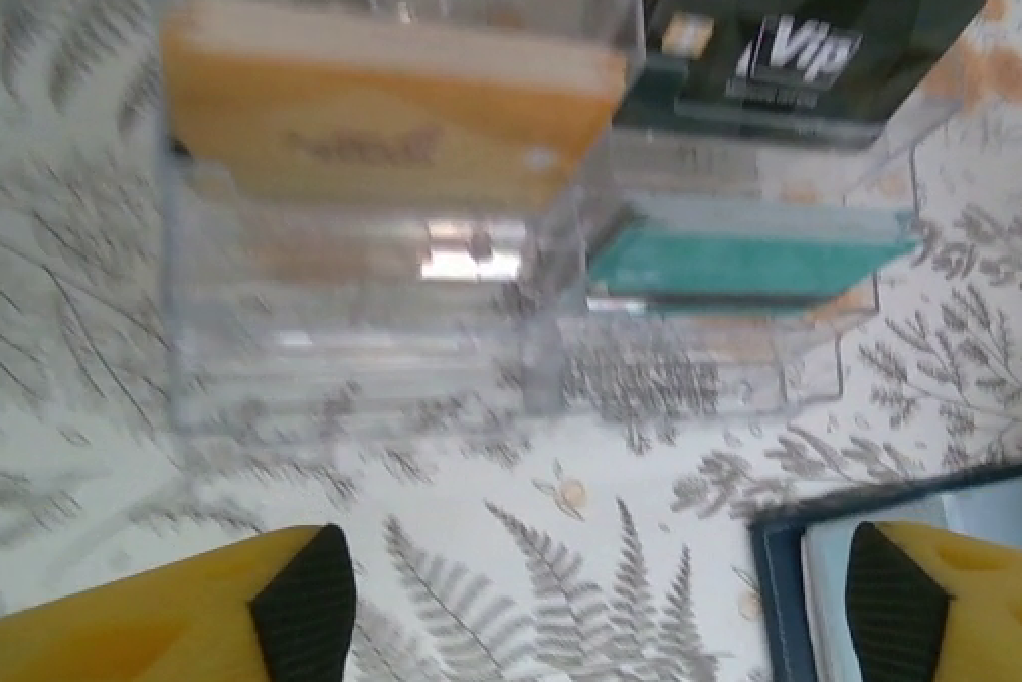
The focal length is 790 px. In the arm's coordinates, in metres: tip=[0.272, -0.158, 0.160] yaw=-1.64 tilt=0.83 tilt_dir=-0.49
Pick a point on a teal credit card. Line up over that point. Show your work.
Teal credit card: pixel (709, 250)
Spot straight below the gripper: (388, 529)
Gap right in the image ≈ 0.063 m
Gap up in the image ≈ 0.066 m
Image right, in the arm's axes = (cos(yaw), sin(yaw)) = (cos(-1.64), sin(-1.64)) = (-0.069, -0.998)
Image up, in the arm's axes = (-sin(yaw), cos(yaw)) = (0.998, -0.069)
Move = gap right × image right + gap up × image up = 0.063 × (-0.069, -0.998) + 0.066 × (0.998, -0.069) = (0.062, -0.067) m
Target = tip + move = (0.272, -0.158) + (0.062, -0.067) = (0.334, -0.225) m
Length of the move = √(0.062² + (-0.067)²) = 0.091 m
Lined up to begin with (within 0.02 m)? 0.091 ≥ 0.02, so no
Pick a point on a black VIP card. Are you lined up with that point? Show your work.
Black VIP card: pixel (793, 31)
Spot straight below the gripper: (388, 529)
Gap right in the image ≈ 0.069 m
Gap up in the image ≈ 0.113 m
Image right, in the arm's axes = (cos(yaw), sin(yaw)) = (cos(-1.64), sin(-1.64)) = (-0.069, -0.998)
Image up, in the arm's axes = (-sin(yaw), cos(yaw)) = (0.998, -0.069)
Move = gap right × image right + gap up × image up = 0.069 × (-0.069, -0.998) + 0.113 × (0.998, -0.069) = (0.108, -0.077) m
Target = tip + move = (0.272, -0.158) + (0.108, -0.077) = (0.380, -0.235) m
Length of the move = √(0.108² + (-0.077)²) = 0.133 m
Lined up (within 0.02 m)? 0.133 ≥ 0.02, so no
